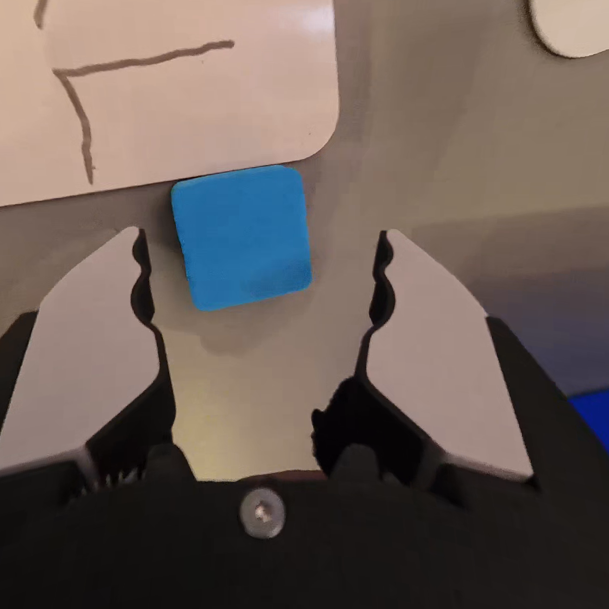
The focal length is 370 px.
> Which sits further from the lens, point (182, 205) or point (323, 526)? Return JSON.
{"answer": "point (182, 205)"}
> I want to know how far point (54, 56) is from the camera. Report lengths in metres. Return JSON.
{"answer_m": 0.109}
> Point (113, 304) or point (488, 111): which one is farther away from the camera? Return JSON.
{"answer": "point (488, 111)"}
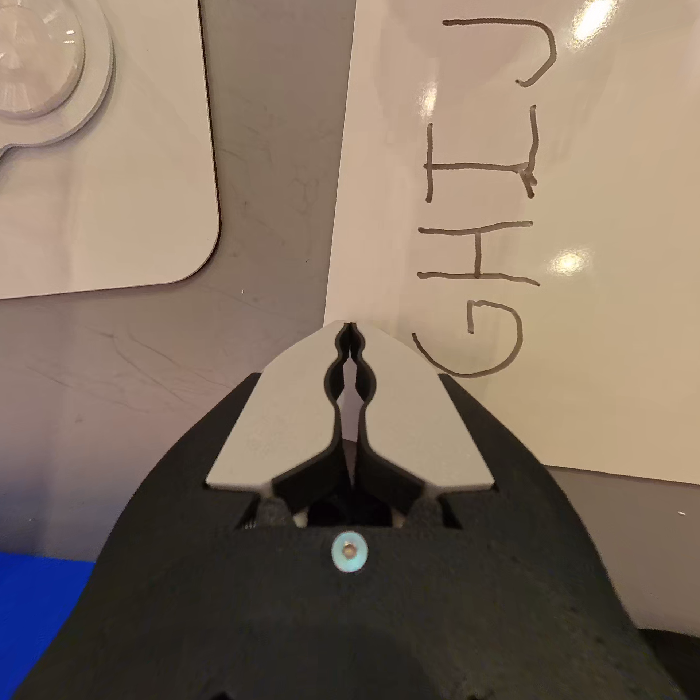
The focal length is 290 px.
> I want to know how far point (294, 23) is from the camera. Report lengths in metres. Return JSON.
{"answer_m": 0.143}
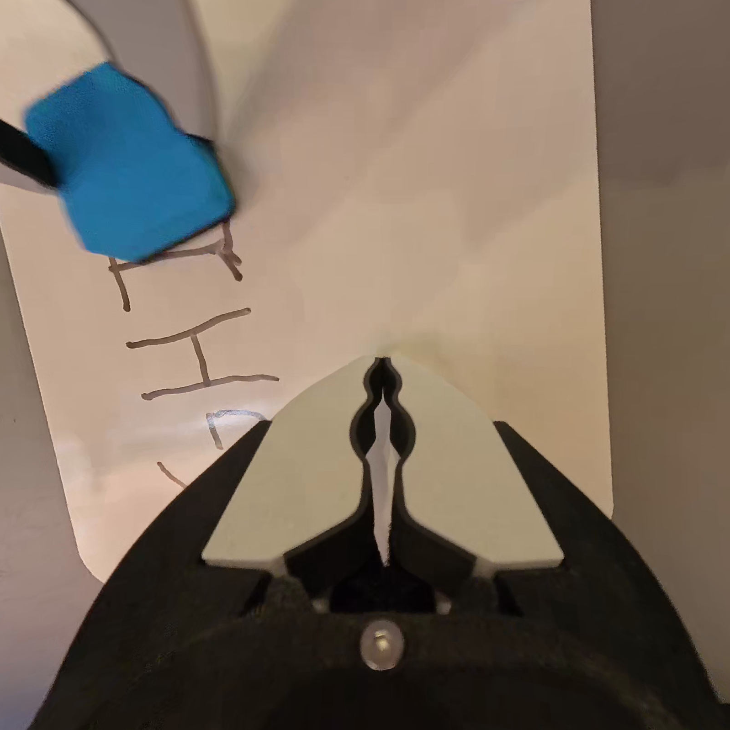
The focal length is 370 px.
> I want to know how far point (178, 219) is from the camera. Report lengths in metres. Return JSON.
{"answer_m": 0.128}
